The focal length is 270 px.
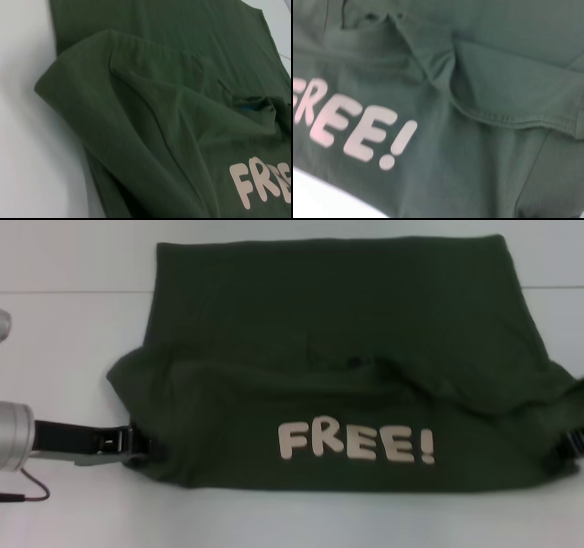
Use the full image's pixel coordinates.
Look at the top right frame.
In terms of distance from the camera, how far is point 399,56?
0.284 metres

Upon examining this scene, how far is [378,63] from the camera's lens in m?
0.284

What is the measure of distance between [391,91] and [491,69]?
0.099m

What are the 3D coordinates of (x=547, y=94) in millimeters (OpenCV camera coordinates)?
(90, -12, 233)

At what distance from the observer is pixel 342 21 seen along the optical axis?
0.315 meters

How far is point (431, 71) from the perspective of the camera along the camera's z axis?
10.50 inches

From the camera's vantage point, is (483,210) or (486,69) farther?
(486,69)

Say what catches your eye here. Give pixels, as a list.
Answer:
- lettering [356,130]
- hem [511,120]

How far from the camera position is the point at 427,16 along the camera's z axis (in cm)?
28.7

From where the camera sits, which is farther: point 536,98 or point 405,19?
point 405,19

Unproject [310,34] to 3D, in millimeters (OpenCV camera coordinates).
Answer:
(-151, -87, 322)

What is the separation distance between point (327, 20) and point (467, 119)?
0.205 meters

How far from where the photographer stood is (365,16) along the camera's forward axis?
30.8 centimetres

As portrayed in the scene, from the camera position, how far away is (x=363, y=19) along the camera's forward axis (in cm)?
30.7

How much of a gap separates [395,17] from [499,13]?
10.8 centimetres

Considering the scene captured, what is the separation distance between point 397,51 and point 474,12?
86mm

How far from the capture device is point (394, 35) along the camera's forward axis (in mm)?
291

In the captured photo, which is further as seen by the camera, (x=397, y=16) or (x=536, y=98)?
(x=397, y=16)
